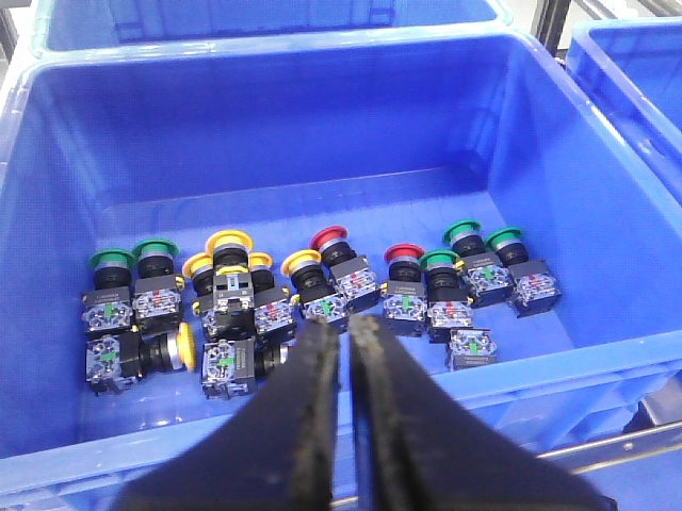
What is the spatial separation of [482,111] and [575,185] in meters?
0.15

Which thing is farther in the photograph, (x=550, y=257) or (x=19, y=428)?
(x=550, y=257)

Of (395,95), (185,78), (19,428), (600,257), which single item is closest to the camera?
(19,428)

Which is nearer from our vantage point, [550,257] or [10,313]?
[10,313]

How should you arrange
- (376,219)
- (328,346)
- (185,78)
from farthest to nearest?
(376,219)
(185,78)
(328,346)

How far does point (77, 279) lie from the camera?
423 millimetres

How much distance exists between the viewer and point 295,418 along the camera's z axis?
76 millimetres

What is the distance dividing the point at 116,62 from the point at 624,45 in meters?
0.46

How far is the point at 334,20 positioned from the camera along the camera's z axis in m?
0.76

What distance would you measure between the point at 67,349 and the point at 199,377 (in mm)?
97

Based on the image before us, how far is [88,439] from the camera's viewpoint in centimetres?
37.7

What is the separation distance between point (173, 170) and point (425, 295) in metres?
0.27

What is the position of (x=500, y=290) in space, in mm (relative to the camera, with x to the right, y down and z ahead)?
(137, 50, 453)

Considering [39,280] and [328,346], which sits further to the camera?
[39,280]

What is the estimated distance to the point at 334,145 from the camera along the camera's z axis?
52.6 cm

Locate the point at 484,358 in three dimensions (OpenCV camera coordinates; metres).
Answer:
(0.110, 0.097, 0.404)

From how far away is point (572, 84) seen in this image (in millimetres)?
420

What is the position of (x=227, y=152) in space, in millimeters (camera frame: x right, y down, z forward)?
(-110, -76, 504)

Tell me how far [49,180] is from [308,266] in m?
0.21

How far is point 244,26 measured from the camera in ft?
2.44

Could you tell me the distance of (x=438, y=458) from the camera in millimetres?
64

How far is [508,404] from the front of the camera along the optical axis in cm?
28.1

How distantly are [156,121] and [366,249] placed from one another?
0.22 metres
